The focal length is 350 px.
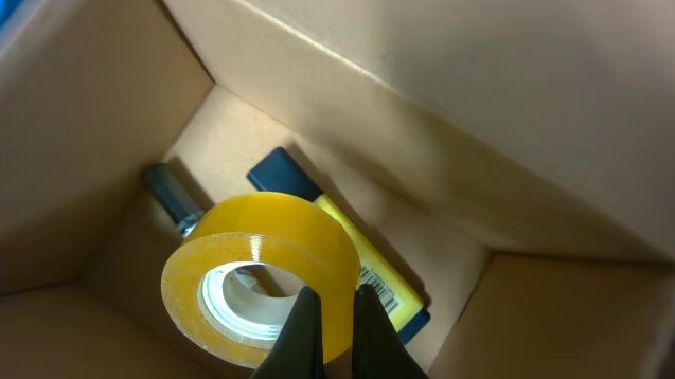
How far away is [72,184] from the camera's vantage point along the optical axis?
13.4 centimetres

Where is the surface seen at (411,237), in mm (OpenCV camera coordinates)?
(40, 26, 187)

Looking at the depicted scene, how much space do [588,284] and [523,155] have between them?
6.1cm

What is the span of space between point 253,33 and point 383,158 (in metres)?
0.071

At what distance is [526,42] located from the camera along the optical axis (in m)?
0.096

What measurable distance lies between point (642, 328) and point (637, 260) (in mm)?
20

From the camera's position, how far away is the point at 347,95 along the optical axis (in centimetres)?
11.2

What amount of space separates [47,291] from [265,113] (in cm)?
13.4

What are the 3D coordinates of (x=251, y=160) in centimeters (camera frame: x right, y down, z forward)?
(-4.7, -1.6, 18.7)

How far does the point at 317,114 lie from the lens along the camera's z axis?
0.473ft

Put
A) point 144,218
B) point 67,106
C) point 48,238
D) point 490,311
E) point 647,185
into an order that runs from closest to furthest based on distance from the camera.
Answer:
point 647,185 → point 67,106 → point 48,238 → point 490,311 → point 144,218

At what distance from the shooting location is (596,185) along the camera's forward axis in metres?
0.092

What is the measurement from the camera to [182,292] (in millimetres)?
97

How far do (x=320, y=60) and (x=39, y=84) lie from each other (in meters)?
0.083

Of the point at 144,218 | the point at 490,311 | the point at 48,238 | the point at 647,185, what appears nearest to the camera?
the point at 647,185

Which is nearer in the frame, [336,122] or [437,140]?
[437,140]

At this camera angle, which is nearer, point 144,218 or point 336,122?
point 336,122

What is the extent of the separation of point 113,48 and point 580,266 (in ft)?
0.596

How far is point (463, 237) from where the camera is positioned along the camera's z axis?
0.615 feet

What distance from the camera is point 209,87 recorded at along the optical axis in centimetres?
18.5

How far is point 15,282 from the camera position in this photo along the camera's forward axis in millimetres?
137

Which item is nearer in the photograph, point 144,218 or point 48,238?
point 48,238

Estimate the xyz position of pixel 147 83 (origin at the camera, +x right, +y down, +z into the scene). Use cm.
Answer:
(-7.8, -4.4, 13.9)
